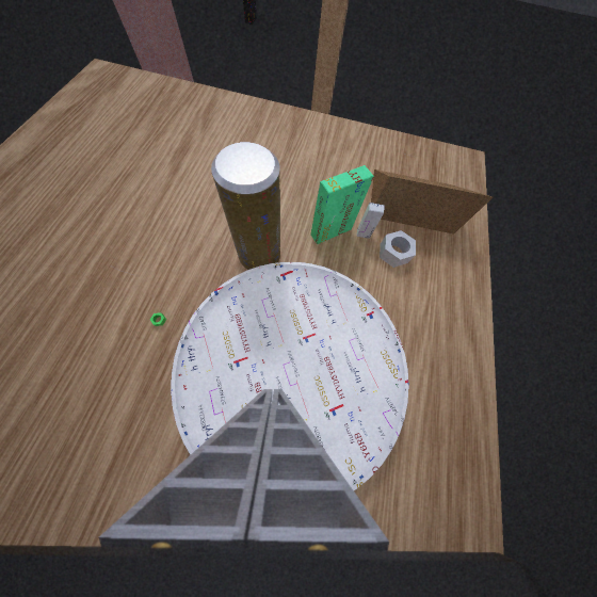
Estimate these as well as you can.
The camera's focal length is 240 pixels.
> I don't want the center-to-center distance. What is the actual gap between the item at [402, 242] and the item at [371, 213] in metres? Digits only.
0.016
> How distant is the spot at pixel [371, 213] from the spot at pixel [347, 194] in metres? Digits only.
0.048
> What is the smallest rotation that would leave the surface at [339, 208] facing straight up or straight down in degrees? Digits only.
90
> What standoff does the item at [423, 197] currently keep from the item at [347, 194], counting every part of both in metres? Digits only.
0.036
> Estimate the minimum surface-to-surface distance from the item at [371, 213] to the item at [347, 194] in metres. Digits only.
0.008
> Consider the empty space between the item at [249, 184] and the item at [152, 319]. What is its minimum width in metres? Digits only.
0.105
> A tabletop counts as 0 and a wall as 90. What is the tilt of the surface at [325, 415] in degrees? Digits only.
0
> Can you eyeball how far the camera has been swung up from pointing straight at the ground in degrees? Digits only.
22
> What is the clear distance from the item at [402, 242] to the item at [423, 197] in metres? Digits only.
0.031
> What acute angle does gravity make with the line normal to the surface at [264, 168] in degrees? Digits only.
0
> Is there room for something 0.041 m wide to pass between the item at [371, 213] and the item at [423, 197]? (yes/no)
No
